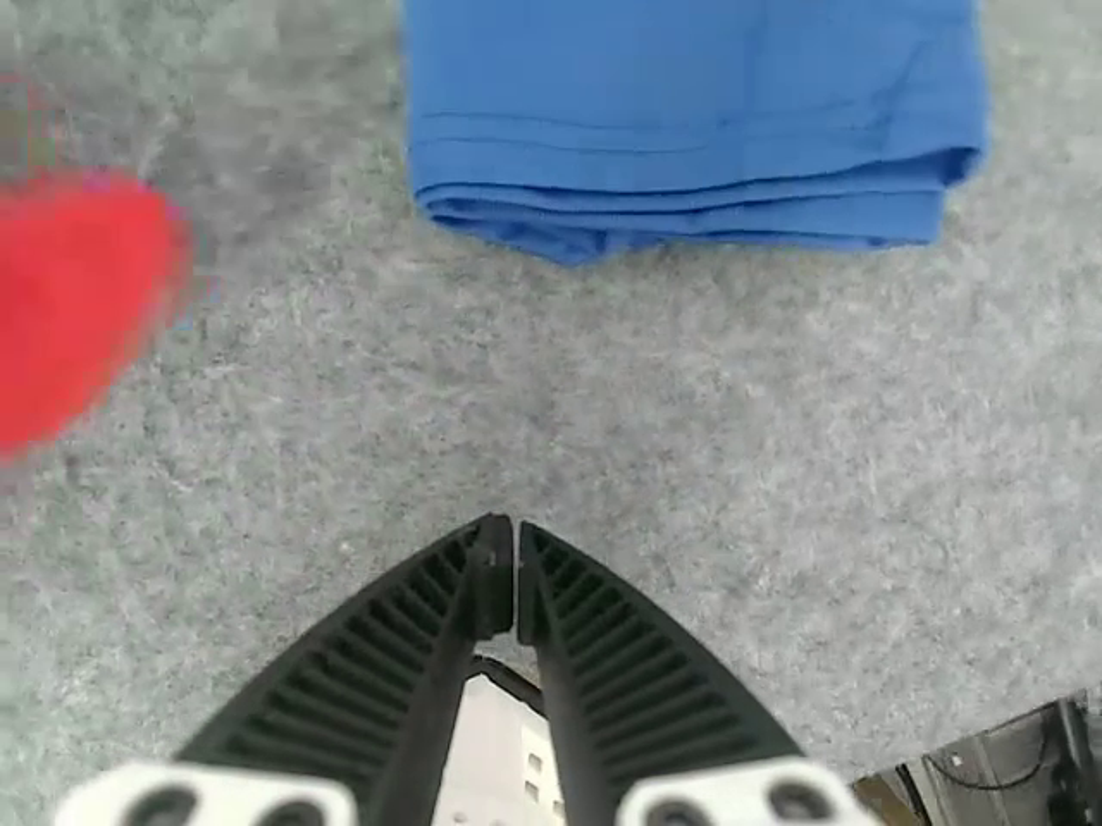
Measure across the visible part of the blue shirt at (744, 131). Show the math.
Actual size: about 13.6 cm
Endpoints: (407, 131), (987, 131)
Apparent size = 987 - 407 = 580 px
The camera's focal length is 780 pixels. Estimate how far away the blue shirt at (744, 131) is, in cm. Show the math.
Distance = focal length * actual size / apparent size = 780 * 13.6 / 580 = 18.3 cm
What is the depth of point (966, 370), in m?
0.235
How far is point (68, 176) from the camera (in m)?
0.215
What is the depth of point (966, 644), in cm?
24.7
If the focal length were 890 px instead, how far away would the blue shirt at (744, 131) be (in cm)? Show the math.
Distance = focal length * actual size / apparent size = 890 * 13.6 / 580 = 20.9 cm
